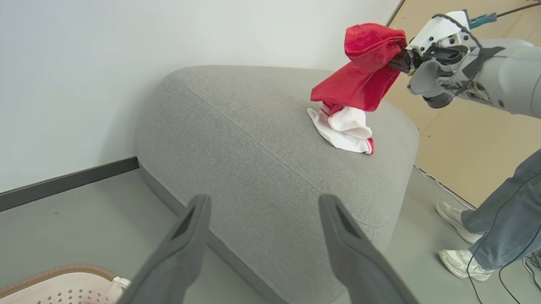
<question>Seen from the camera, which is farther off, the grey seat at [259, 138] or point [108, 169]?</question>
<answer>Point [108, 169].</answer>
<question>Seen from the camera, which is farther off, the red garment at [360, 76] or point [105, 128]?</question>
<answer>Point [105, 128].</answer>
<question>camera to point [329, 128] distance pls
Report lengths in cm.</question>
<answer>Roughly 54.9 cm.</answer>
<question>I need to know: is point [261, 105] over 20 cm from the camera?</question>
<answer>Yes.</answer>
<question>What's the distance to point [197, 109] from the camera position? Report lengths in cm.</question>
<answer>Roughly 51.7 cm.</answer>
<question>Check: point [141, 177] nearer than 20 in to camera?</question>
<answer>No.</answer>
